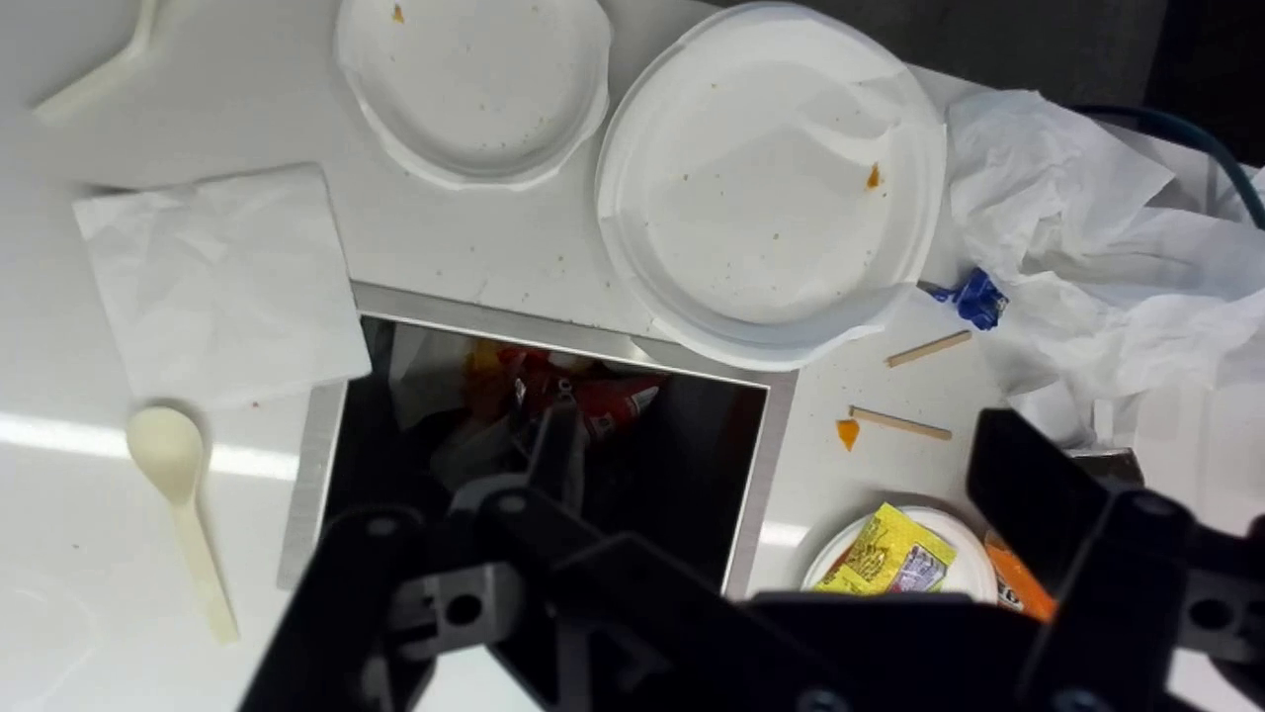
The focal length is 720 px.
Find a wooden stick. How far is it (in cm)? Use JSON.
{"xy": [858, 413], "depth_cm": 48.3}
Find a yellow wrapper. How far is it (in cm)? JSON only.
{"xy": [897, 557], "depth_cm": 48.9}
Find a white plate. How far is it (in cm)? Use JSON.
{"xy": [476, 77], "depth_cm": 40.7}
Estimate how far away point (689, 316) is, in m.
0.433
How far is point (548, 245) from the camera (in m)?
0.428
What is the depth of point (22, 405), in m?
0.385
